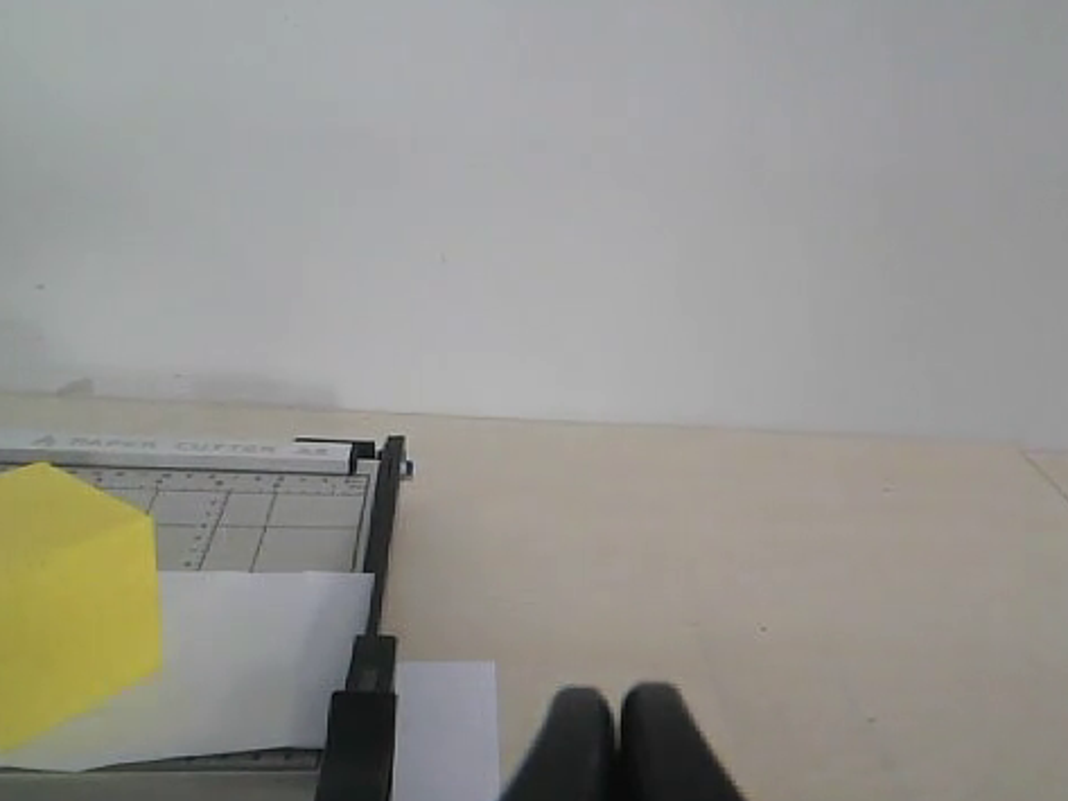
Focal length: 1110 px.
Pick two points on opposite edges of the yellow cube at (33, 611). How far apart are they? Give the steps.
Physical size ≈ 9.3 cm
Edges: (33, 465), (33, 736)
Size in pixels = 736 - 465 = 271 px
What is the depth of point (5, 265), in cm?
62.8
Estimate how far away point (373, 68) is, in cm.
59.1
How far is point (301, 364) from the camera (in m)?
0.670
